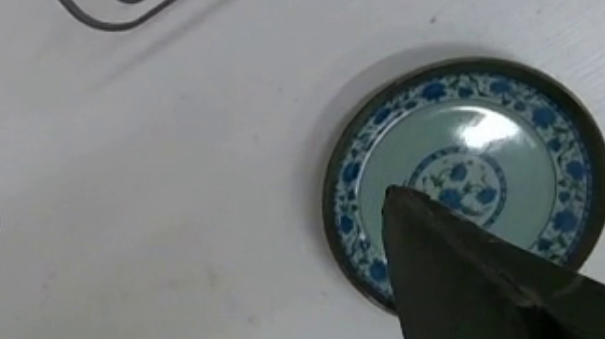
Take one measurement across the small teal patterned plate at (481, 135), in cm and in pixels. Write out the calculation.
Real span ≈ 14.8 cm
Edges: (324, 210), (603, 143)
Span in pixels = √((603 − 324)² + (210 − 143)²) = 287 px
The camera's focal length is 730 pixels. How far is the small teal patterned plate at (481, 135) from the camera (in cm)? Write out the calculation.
Depth = focal length × real span / span in pixels = 730 × 14.8 / 287 = 37.6 cm
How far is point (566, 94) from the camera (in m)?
0.37
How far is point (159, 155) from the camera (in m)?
0.40
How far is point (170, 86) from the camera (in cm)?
38.9
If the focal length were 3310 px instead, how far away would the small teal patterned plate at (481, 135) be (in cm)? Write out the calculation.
Depth = focal length × real span / span in pixels = 3310 × 14.8 / 287 = 170.7 cm
